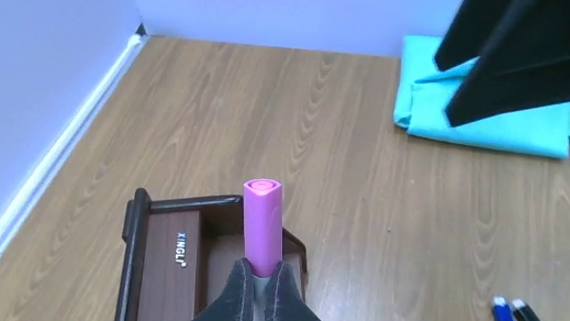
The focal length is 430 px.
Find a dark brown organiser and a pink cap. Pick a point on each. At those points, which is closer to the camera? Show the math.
Dark brown organiser: pixel (183, 242), depth ≈ 31.4 cm
Pink cap: pixel (261, 192), depth ≈ 13.2 cm
Compare the depths: 13.2 < 31.4
Closer: pink cap
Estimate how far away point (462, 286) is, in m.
0.409
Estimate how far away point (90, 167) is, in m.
0.543
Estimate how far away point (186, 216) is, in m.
0.327
